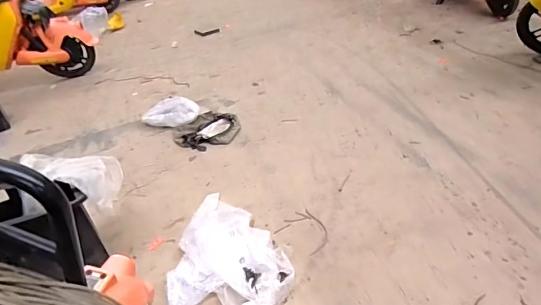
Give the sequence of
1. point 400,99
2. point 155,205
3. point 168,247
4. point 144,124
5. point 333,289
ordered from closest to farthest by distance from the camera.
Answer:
point 333,289 → point 168,247 → point 155,205 → point 400,99 → point 144,124

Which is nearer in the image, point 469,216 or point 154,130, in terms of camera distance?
point 469,216

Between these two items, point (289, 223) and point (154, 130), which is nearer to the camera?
point (289, 223)

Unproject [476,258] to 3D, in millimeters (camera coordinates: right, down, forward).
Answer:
(565, 292, 1051)

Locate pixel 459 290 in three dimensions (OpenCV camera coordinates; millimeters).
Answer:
(483, 353, 989)

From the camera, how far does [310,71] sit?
2.289 m

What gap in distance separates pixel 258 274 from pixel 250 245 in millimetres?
98

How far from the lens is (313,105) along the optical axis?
195.6 centimetres

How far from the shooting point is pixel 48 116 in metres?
2.342

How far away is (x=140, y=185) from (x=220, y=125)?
1.500 feet

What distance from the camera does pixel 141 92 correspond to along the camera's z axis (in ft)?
8.066

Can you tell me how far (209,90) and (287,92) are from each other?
1.619 ft

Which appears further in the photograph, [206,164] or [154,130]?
[154,130]

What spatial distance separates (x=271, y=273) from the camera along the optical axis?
1.122 meters

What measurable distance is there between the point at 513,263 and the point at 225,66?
2037 millimetres

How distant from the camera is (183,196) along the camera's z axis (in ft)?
4.909

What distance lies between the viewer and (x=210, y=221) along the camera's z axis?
4.214 ft

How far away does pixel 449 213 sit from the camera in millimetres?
1195

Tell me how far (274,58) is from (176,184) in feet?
4.299

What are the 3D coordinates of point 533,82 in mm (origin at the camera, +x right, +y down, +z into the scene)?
(1305, -344, 1823)

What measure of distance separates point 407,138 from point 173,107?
1135 millimetres

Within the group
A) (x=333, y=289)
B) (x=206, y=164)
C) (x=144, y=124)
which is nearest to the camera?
(x=333, y=289)

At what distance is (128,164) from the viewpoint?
5.868 ft
